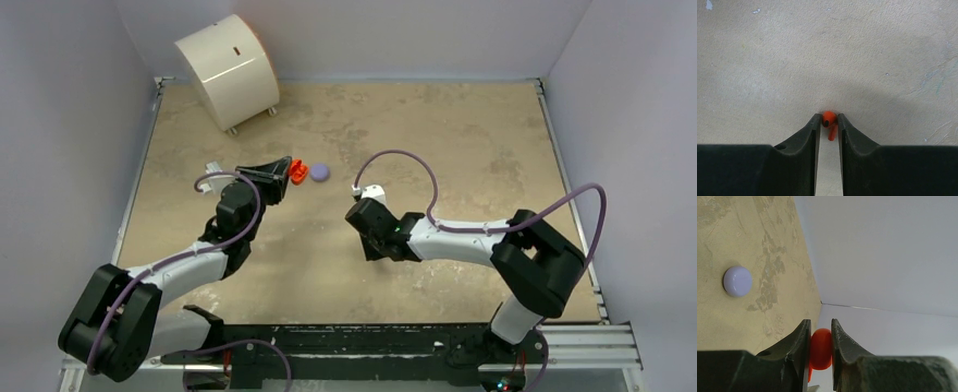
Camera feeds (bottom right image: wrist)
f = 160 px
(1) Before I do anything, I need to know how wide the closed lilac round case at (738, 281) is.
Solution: Roughly 1.8 inches.
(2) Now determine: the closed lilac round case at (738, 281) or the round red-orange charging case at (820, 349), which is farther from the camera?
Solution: The closed lilac round case.
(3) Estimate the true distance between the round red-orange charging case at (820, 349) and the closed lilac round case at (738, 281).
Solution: Roughly 7.4 inches.
